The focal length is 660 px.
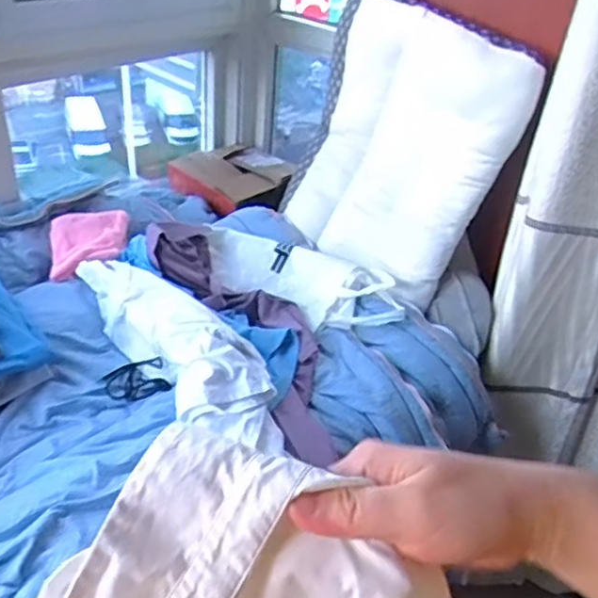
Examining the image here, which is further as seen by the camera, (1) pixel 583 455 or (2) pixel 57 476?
(1) pixel 583 455

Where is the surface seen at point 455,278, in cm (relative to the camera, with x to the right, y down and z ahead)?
(30.9, -4.1, 129.5)

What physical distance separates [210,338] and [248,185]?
62.3cm

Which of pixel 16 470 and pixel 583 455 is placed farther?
pixel 583 455

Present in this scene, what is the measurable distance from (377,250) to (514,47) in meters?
0.454

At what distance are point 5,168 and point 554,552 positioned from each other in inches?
50.96

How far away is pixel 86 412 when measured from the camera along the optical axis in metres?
1.023

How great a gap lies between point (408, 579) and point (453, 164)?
3.502 ft

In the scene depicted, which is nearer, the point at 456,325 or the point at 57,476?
the point at 57,476

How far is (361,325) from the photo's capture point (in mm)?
1222

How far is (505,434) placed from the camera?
4.129 feet

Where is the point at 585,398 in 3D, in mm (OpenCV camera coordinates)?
(585, 204, 1331)

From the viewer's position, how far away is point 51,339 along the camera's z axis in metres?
1.081

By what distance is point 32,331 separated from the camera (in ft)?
3.489

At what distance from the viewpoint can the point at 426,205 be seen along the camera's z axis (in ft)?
4.265

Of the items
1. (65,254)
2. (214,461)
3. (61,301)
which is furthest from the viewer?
(65,254)

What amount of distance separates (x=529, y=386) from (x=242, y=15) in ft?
3.567

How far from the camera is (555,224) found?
113.9 cm

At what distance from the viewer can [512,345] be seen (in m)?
1.286

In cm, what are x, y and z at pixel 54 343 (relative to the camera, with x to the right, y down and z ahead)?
(-40.3, 7.3, 108.0)

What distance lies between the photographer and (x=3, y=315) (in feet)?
3.446

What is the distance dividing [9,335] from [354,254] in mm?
687

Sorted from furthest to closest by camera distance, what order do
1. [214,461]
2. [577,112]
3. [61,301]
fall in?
[61,301], [577,112], [214,461]
